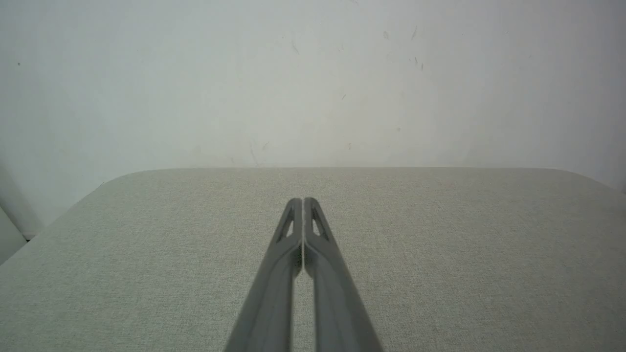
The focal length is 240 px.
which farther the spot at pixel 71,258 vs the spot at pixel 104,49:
the spot at pixel 104,49
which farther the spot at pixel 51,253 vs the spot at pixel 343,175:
the spot at pixel 343,175
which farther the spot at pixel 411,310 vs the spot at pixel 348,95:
the spot at pixel 348,95
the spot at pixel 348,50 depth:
53.6 cm
